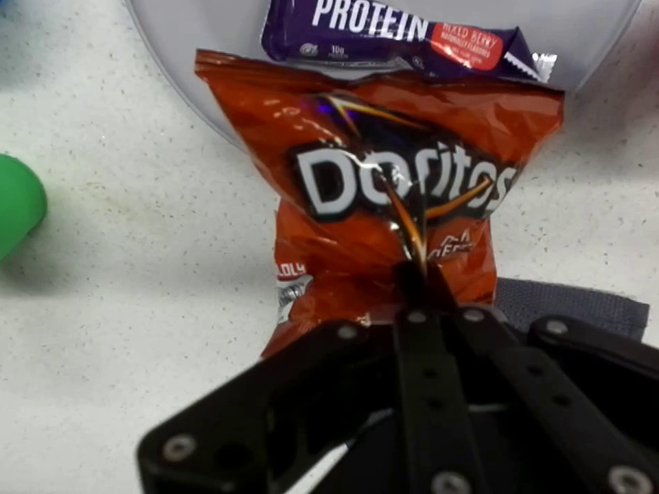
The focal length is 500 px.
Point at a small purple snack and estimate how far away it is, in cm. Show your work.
Pixel: (338, 33)
Endpoints: (265, 24), (530, 51)
Apparent span = √((530 − 265)² + (51 − 24)²) = 266 px
Actual span ≈ 13.4 cm
Depth = focal length × actual span ÷ apparent span = 500 × 13.4 ÷ 266 = 25.2 cm
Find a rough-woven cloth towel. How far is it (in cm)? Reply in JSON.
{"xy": [530, 300], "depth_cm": 33.6}
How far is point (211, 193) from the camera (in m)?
0.334
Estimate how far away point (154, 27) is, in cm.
27.6
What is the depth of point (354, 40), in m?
0.249
